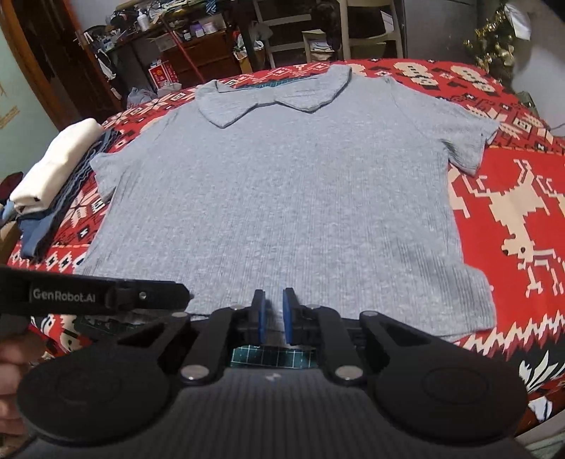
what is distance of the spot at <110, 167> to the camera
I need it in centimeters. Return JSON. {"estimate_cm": 35.8}
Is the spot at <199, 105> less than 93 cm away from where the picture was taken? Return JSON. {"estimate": true}
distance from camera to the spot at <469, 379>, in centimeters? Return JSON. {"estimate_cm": 4.1}
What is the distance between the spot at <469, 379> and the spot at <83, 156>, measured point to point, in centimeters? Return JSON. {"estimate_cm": 55.4}
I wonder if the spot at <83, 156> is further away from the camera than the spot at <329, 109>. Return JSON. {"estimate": true}
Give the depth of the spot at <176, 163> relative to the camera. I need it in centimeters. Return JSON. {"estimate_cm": 31.0}
